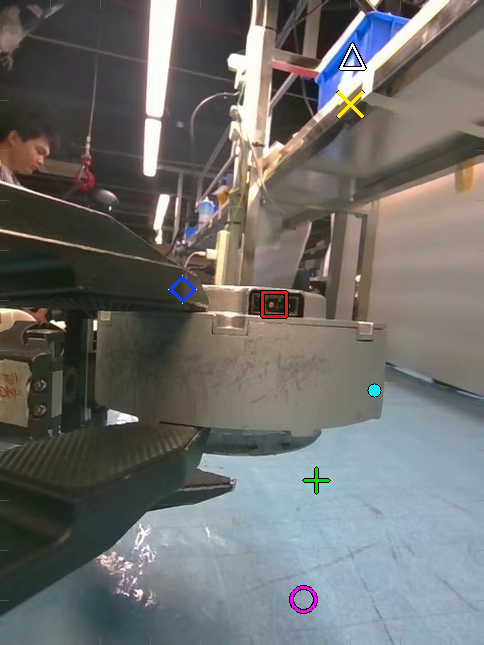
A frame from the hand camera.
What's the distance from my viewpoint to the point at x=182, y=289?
82 mm
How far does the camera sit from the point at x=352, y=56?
576 mm
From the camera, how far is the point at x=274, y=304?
106 mm
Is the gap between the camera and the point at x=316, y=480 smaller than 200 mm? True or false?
False
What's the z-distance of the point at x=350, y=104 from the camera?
544 mm
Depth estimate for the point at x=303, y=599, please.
175 mm
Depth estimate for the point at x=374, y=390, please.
105 mm
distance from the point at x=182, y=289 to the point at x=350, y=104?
569 mm
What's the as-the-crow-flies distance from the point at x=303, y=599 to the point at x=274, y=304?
146 mm
